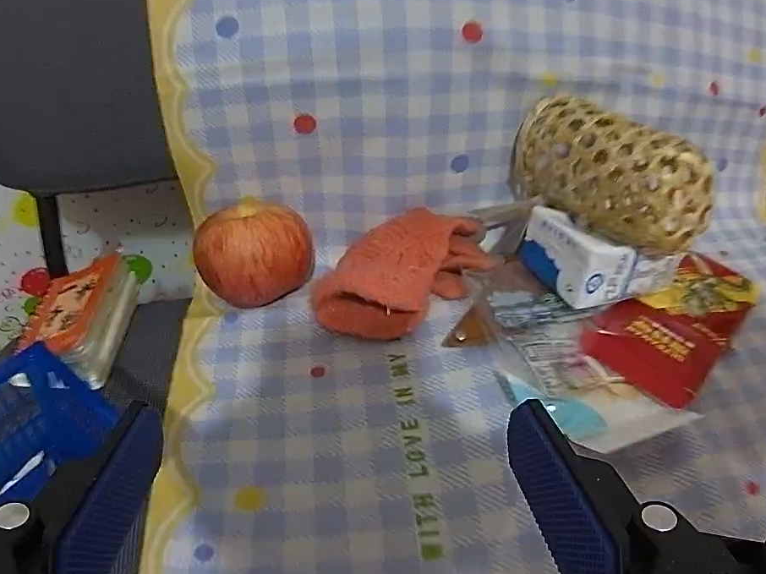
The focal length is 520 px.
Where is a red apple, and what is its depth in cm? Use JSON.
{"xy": [254, 251], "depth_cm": 33.4}
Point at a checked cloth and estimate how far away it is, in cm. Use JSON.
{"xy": [370, 543], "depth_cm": 21.7}
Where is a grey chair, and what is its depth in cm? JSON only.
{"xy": [49, 35], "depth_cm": 29.2}
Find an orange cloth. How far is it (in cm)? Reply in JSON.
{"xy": [396, 272], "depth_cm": 32.9}
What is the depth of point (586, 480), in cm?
7.9
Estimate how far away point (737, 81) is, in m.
0.348
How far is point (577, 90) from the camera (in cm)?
34.5
